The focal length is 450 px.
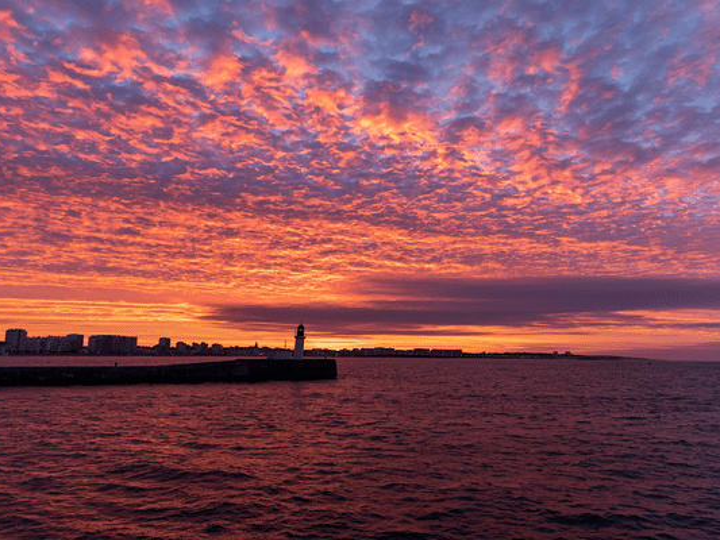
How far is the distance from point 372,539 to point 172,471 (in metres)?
9.65

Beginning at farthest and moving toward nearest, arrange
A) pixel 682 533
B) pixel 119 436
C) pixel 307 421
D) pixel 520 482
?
pixel 307 421 > pixel 119 436 > pixel 520 482 > pixel 682 533

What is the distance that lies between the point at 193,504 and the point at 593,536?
11.8 m

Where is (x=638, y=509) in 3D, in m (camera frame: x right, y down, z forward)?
(9.12, 7.90, 14.49)

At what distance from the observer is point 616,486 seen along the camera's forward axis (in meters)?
16.8

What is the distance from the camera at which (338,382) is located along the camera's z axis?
73.5 metres

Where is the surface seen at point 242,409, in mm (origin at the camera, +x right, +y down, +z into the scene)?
(-9451, 11360, 36290)

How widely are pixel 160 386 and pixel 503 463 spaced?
47192 millimetres

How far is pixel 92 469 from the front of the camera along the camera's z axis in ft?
58.1

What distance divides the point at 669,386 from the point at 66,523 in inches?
3512

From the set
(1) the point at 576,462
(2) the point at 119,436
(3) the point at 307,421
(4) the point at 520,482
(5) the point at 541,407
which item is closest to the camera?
(4) the point at 520,482

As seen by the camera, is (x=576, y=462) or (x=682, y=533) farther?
(x=576, y=462)

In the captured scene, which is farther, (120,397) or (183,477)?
(120,397)

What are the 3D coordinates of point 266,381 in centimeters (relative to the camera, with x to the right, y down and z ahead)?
(-1407, 1704, 6806)

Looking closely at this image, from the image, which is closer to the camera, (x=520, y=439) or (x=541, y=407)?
(x=520, y=439)

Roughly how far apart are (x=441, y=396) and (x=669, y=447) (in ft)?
93.8

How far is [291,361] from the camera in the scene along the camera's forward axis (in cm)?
6994

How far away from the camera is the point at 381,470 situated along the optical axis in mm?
18463

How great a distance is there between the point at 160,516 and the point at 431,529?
780cm

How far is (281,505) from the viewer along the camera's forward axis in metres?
14.3

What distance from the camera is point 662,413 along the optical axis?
126 feet

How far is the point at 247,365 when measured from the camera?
2583 inches

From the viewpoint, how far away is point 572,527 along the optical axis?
42.3 ft
